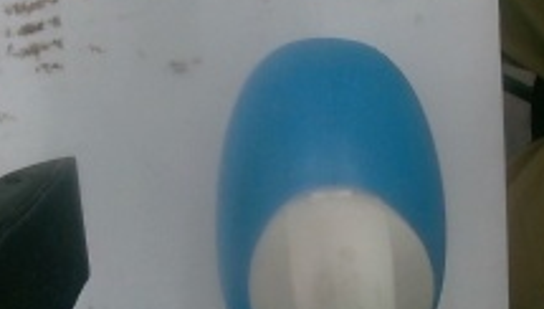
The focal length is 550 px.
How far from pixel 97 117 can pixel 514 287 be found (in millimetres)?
329

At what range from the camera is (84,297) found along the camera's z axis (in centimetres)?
29.4

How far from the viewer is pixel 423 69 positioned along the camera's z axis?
10.93 inches

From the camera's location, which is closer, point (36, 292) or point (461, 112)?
point (36, 292)

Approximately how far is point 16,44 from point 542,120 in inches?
18.62

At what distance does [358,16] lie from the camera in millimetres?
276

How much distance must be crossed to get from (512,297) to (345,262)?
0.385 metres

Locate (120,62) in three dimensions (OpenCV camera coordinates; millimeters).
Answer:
(-79, -48, 283)

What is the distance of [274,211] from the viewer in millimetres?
105

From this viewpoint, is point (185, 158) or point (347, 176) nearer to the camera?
point (347, 176)

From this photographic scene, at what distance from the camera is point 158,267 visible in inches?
11.48

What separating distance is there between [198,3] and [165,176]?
0.296 feet

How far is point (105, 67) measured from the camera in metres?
0.283

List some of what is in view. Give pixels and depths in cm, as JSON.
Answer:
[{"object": "bottle", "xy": [332, 208], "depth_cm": 9.8}]

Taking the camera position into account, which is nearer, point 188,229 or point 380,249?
point 380,249

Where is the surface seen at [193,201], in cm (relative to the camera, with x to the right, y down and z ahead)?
(-4.1, 2.4, 28.8)

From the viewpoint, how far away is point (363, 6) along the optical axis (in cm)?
27.6

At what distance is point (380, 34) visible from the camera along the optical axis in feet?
0.908
